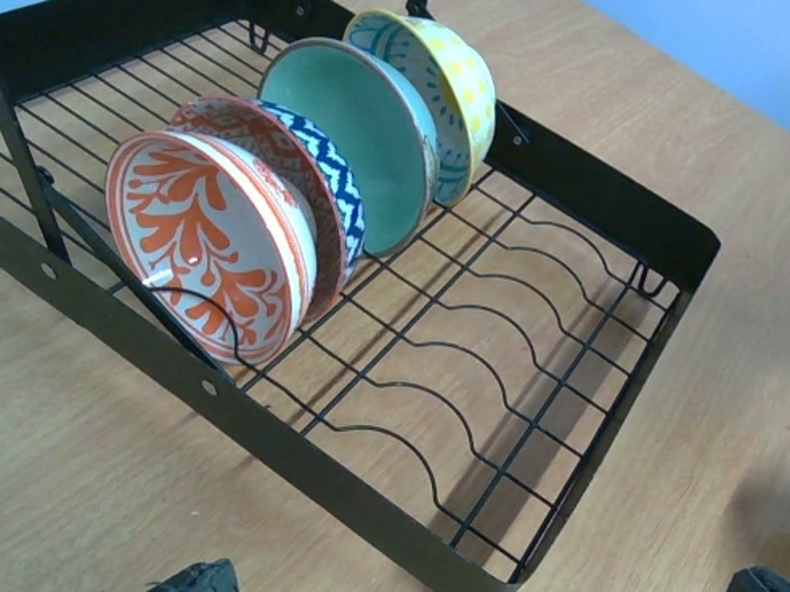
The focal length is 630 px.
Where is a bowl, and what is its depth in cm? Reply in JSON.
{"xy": [207, 223], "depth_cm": 32.8}
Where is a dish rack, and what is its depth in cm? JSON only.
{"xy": [450, 408], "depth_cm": 35.7}
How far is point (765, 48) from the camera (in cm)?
65.9
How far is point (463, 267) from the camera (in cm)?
40.5
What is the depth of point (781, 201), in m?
0.578
